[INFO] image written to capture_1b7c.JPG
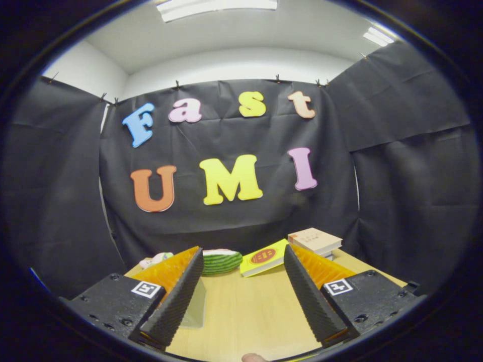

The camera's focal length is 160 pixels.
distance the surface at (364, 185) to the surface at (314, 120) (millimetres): 684
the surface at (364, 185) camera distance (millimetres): 971
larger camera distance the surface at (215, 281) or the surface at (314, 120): surface at (314, 120)
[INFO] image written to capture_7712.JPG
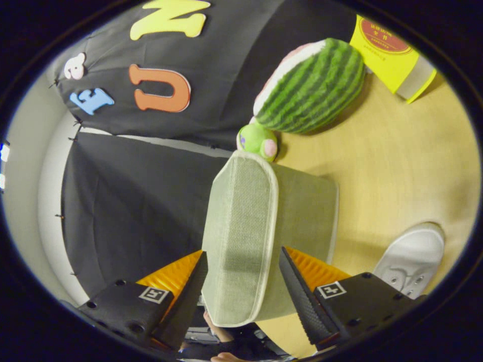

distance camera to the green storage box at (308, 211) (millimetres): 177
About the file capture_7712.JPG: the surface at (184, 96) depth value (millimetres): 556
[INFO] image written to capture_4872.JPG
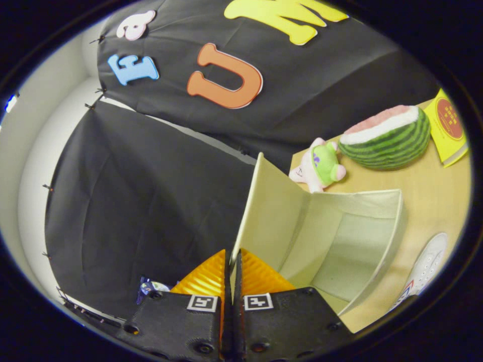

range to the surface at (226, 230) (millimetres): 984
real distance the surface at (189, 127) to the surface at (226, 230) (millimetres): 762
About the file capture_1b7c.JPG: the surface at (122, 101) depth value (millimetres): 1001
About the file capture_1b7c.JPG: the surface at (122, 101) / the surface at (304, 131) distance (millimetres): 1610
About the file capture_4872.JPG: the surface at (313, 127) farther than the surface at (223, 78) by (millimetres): 106
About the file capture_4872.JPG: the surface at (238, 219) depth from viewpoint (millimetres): 1014
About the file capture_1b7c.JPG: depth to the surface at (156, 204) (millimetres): 929
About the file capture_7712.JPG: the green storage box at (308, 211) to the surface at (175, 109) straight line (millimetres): 740
